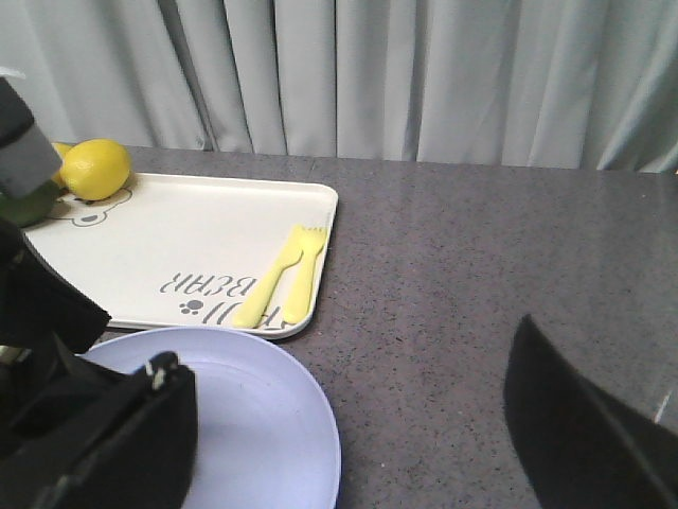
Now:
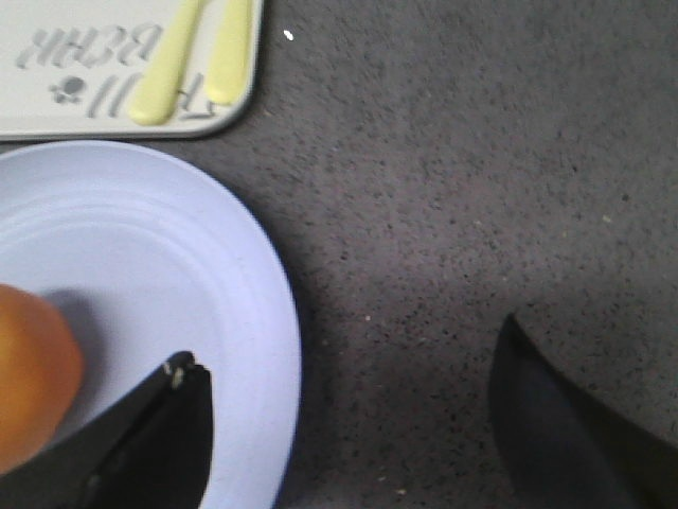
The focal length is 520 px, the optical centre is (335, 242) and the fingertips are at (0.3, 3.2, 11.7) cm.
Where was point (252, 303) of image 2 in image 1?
[304, 438]
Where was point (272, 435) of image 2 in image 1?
out of view
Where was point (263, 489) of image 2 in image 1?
out of view
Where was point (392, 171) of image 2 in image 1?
[401, 375]
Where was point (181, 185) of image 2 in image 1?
[262, 359]
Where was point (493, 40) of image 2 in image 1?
[465, 308]
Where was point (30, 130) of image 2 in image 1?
[162, 323]
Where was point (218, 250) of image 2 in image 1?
[283, 404]
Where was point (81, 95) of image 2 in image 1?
[199, 310]
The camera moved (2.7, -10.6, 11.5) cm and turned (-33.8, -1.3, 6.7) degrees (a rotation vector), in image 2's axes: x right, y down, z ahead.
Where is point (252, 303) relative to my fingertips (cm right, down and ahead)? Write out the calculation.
Same point in image 1: (304, 438)
Lens distortion: small
With the camera's turn undone = (304, 438) rotated by (33.8, 1.3, -6.7) degrees = (321, 123)
Shift in y = 123 - 303 = -180 px
Pixels from centre = 123 - 242 = -119 px
Depth = (focal length × move down - pixels from centre × move ahead) / shift = (520 × (-10.6) - (-119) × 11.5) / (-180) = (-5512 - (-1368.5)) / (-180) = -4143.5 / (-180) = 23.0 cm
Right of the camera = (x - centre x) × depth / focal length = (252 - 335) × 23.0 / 520 = -3.7 cm
Down from the camera = (y - centre y) × depth / focal length = (303 - 242) × 23.0 / 520 = 2.7 cm
From the fingertips = (right, down, depth) - fingertips = (-3.7, 2.7, 23.0) - (0.3, 3.2, 11.7) = (-4.0, -0.5, 11.3) cm
If I closed now, would that point be between the fingertips? no
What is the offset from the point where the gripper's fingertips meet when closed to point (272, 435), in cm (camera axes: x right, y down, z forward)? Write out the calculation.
Same point in image 1: out of view, so can't triangulate
Estimated depth ≈ 20.1 cm
Right of the camera = (x - centre x) × depth / focal length = (272 - 335) × 20.1 / 520 = -2.4 cm
Down from the camera = (y - centre y) × depth / focal length = (435 - 242) × 20.1 / 520 = 7.5 cm
From the fingertips = (right, down, depth) - fingertips = (-2.4, 7.5, 20.1) - (0.3, 3.2, 11.7) = (-2.7, 4.3, 8.4) cm
If I closed now, would that point be between the fingertips? no
